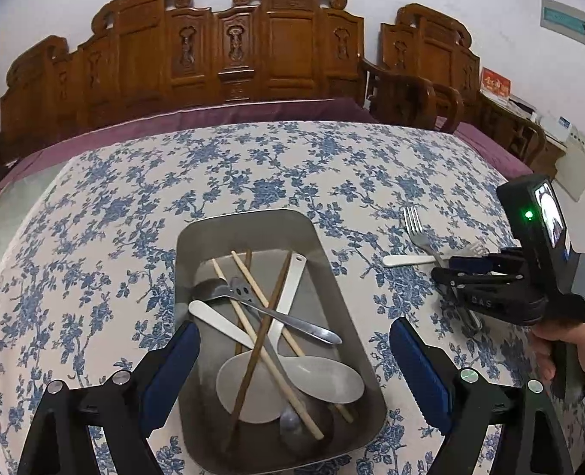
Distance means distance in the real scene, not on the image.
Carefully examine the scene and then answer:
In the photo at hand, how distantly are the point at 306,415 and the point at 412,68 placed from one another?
1.505 metres

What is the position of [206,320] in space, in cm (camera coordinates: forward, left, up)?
(19.9, 7.1, -6.7)

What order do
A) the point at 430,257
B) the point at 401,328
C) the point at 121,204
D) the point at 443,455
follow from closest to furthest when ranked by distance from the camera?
the point at 443,455, the point at 401,328, the point at 430,257, the point at 121,204

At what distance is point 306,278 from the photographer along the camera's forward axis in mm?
258

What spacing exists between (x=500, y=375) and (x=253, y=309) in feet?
0.853

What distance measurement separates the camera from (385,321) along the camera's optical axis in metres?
0.227

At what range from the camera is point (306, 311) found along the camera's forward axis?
0.232 meters

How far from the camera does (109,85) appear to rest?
2.843 ft

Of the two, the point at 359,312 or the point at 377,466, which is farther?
the point at 359,312

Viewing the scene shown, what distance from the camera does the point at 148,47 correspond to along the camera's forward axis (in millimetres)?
831

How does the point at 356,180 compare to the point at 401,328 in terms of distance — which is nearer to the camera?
the point at 401,328

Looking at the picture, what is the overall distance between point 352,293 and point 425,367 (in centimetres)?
17.2

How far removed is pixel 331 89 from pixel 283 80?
0.228 m

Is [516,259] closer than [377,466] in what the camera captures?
No

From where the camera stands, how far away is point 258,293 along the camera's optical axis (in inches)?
9.22

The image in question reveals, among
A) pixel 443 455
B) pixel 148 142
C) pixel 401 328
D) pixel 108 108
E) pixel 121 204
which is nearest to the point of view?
pixel 443 455

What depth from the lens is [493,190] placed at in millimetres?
436

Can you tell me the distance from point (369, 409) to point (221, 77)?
1.238 meters

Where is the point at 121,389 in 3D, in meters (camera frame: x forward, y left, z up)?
(0.061, 0.055, -0.048)

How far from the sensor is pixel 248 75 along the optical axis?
1.005 meters

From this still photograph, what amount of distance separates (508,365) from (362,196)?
296mm

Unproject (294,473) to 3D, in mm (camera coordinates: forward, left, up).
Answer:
(131, 0, -167)

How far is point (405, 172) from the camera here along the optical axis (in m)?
0.432
